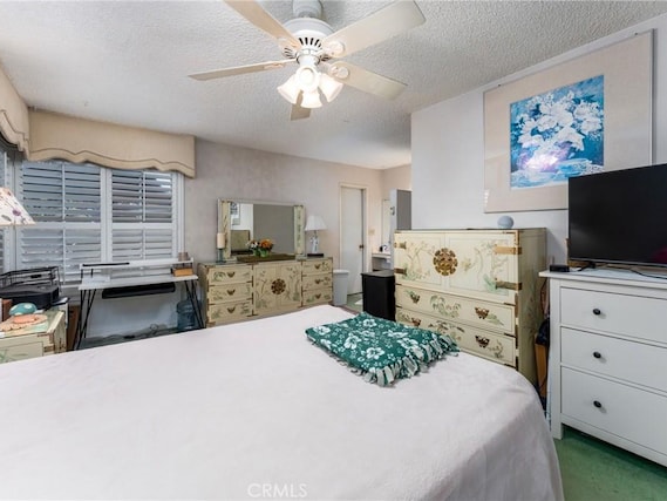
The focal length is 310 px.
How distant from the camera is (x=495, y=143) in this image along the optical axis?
254 centimetres

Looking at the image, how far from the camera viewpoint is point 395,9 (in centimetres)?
126

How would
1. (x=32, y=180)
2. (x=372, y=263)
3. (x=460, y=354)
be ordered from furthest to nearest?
(x=372, y=263)
(x=32, y=180)
(x=460, y=354)

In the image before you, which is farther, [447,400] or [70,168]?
[70,168]

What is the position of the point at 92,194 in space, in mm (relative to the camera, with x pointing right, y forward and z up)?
(-2718, 3633, 639)

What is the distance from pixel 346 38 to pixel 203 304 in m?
3.51

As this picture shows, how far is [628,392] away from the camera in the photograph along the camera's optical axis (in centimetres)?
154

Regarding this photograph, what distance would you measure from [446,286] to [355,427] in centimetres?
179

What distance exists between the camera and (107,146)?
3.51 metres

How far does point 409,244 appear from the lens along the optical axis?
2713 millimetres

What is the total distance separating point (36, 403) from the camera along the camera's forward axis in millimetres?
1046

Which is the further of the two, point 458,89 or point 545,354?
point 458,89

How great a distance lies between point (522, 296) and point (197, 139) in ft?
13.3

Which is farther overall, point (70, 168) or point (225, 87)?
point (70, 168)

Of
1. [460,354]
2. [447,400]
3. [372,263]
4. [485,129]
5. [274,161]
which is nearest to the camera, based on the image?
[447,400]

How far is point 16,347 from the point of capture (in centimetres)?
193

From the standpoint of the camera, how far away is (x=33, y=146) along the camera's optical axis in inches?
125

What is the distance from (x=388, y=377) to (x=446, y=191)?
2.28 metres

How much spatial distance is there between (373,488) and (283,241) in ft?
14.0

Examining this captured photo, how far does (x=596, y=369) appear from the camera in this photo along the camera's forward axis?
1.65 metres

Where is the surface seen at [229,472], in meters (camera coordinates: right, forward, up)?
(-0.24, 0.73, -0.51)

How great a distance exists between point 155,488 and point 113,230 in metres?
3.82

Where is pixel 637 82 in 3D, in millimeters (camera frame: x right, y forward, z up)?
(1890, 1833, 1042)
